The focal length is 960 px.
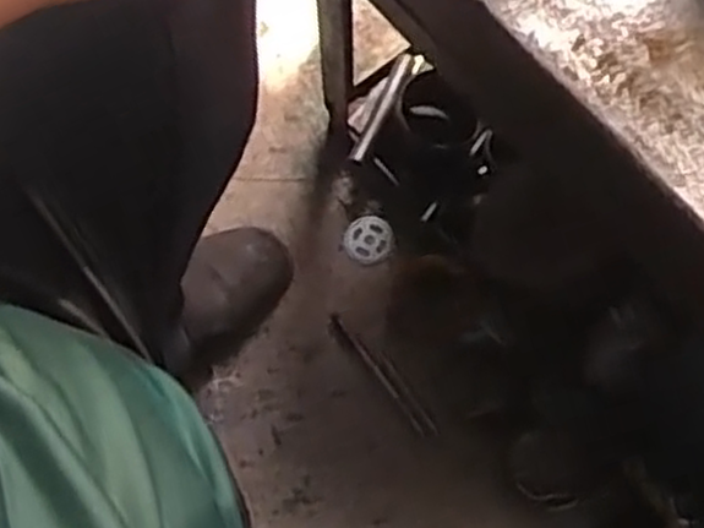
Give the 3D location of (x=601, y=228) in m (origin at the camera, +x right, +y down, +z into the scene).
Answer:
(0.228, -0.032, 0.868)

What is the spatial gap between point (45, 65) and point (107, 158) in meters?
0.068

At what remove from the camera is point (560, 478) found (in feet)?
2.945

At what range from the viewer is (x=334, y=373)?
3.195 ft

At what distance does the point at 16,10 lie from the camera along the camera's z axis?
1.375 feet

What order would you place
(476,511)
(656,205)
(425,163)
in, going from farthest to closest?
(425,163), (476,511), (656,205)

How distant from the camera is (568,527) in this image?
2.965 feet

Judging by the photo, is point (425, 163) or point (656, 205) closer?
point (656, 205)

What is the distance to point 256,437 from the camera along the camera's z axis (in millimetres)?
962

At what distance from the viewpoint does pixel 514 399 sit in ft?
2.953

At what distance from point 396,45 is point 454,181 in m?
0.203

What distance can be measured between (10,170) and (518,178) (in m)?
0.530

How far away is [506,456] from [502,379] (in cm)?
7.2

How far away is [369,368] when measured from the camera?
3.176ft

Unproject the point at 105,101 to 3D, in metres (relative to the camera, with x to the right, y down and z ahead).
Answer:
(-0.156, -0.103, 0.606)

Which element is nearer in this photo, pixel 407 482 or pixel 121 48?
pixel 121 48

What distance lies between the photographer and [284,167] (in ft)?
3.434

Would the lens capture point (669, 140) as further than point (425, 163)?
No

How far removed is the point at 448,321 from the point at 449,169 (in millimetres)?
163

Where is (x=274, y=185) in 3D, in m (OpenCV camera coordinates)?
(-0.084, -0.085, 1.040)

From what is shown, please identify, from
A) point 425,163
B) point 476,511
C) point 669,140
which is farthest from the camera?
point 425,163

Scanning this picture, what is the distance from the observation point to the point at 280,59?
1088 millimetres

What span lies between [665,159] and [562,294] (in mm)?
329
